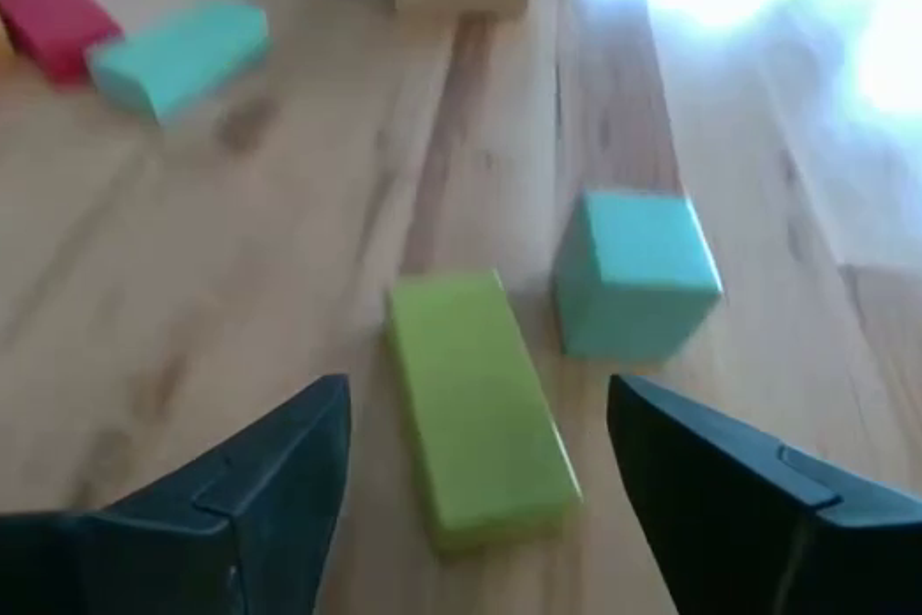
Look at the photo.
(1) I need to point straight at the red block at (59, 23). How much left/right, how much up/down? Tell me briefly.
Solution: 14.7 cm to the left and 7.6 cm up.
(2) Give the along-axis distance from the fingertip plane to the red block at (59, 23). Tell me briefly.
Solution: Something like 13.3 cm.
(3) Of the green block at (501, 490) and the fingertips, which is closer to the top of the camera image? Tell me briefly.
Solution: The fingertips are closer to the top edge than the green block at (501, 490).
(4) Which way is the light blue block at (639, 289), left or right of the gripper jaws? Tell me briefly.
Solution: Pretty sure it's right.
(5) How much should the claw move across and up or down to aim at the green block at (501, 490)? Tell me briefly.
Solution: Correction is 0.2 cm to the right and 1.8 cm down.
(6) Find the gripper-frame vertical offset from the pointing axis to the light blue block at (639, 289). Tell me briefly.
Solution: Offset is 1.2 cm up.
